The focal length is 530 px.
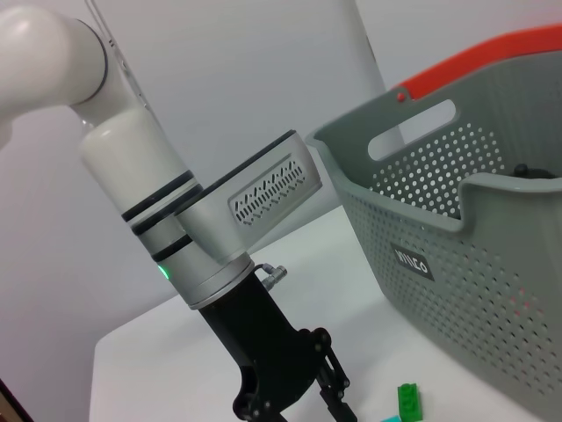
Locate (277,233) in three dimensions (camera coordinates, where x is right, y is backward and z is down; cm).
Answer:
(-1.5, -85.2, 3.2)

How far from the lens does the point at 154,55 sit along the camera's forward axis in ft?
2.41

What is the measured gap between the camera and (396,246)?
1.408 ft

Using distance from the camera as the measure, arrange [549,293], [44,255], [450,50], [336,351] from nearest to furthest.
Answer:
[549,293]
[336,351]
[450,50]
[44,255]

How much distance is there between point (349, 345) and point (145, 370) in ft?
0.91

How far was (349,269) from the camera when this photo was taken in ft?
2.17

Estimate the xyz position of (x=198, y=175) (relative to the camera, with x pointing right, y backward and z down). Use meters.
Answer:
(-0.132, -0.799, -0.057)

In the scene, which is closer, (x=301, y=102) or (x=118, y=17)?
(x=118, y=17)

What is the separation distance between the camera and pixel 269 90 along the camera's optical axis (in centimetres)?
78.8

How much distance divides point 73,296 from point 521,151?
0.65 metres

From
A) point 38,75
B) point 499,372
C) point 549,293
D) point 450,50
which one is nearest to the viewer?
point 549,293

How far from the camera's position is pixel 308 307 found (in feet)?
2.05

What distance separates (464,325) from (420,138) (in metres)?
0.25

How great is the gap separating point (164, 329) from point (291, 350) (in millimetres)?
393

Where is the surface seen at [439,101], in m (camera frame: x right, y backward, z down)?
(0.163, -0.571, -0.119)

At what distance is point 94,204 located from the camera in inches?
30.44

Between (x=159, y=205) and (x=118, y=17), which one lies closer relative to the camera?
(x=159, y=205)

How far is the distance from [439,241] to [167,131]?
1.692 feet

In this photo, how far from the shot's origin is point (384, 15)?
74.7 cm

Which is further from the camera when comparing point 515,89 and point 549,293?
point 515,89

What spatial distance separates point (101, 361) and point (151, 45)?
43.7cm

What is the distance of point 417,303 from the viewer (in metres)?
0.46

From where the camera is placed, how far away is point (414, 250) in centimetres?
40.0
